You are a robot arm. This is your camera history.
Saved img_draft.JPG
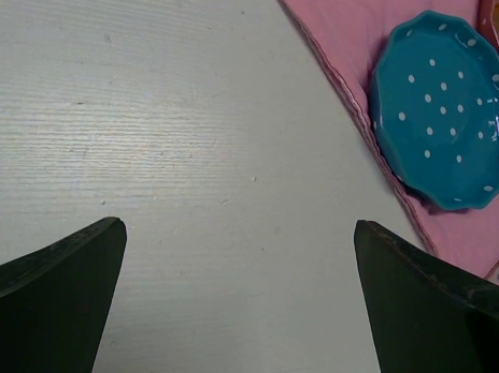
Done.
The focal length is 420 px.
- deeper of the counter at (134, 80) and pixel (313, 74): pixel (313, 74)
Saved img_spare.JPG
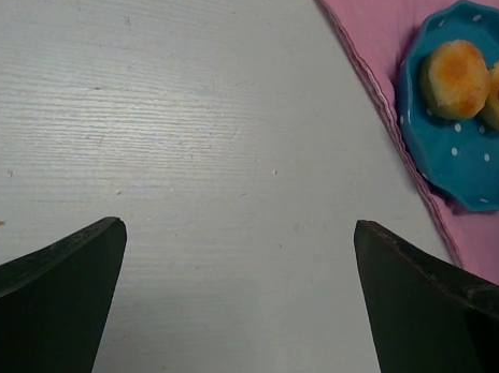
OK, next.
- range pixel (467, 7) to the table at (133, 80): 12.3 inches
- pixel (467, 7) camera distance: 15.0 inches
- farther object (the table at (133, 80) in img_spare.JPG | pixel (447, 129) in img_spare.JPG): pixel (447, 129) in img_spare.JPG
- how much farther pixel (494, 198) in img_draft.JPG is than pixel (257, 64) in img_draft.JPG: 3.8 inches
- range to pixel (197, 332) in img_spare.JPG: 11.5 inches
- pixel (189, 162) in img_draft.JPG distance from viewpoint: 12.4 inches
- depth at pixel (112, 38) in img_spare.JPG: 11.0 inches
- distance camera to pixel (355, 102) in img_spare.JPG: 14.0 inches
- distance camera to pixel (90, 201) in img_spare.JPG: 10.6 inches
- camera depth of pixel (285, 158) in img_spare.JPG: 12.9 inches
